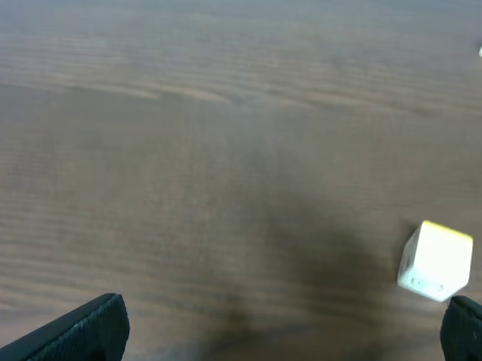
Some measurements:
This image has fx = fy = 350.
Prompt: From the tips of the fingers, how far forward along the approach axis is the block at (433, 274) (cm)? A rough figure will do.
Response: To be level with the block at (433, 274), the gripper must still advance 7 centimeters.

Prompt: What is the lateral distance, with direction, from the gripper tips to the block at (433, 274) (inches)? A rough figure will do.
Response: To line the gripper up with the block at (433, 274), it needs to move 3 inches to the right.

